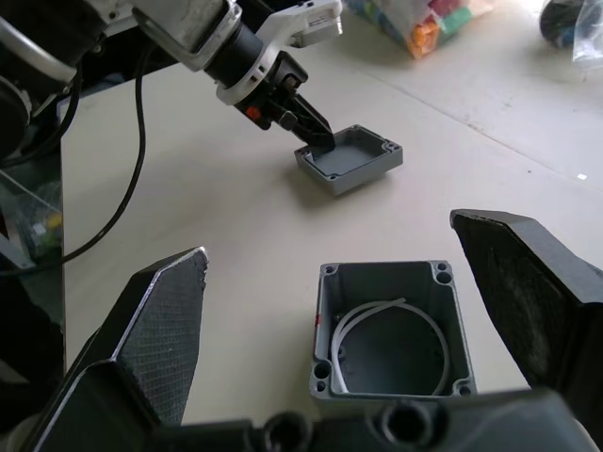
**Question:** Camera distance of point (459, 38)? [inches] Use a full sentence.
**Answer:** Point (459, 38) is at a depth of 20.2 in.

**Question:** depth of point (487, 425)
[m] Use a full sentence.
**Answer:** Point (487, 425) sits 0.047 m from the camera.

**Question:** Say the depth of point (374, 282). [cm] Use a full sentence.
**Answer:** Point (374, 282) sits 22.3 cm from the camera.

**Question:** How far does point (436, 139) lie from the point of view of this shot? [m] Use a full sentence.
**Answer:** The distance between the lens and point (436, 139) is 0.366 m.

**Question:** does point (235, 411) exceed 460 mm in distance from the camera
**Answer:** nope

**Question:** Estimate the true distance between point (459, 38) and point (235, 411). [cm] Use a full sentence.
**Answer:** Point (459, 38) and point (235, 411) sit about 54.2 cm from each other.

